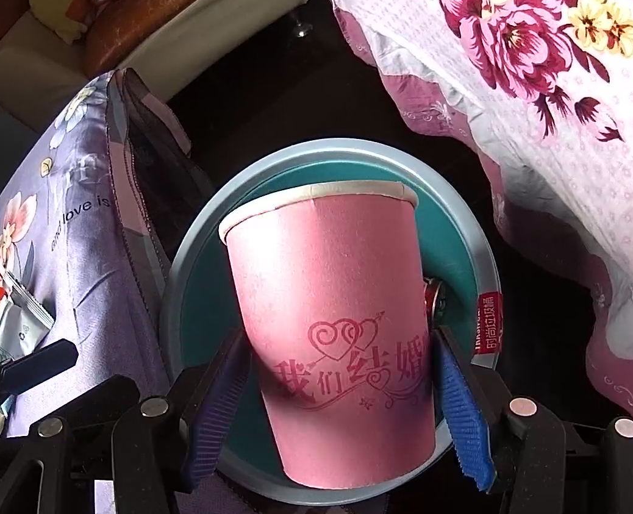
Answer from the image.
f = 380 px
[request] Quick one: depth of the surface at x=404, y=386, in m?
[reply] I'd estimate 0.097 meters.
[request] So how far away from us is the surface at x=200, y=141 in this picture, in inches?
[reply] The surface at x=200, y=141 sits about 42.1 inches away.
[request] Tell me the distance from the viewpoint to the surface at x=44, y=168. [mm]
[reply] Depth: 381 millimeters.
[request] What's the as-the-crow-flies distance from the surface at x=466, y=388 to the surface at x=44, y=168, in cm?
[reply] About 51.1 centimeters apart.
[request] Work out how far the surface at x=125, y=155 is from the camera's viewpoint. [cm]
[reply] 36.2 centimeters from the camera.
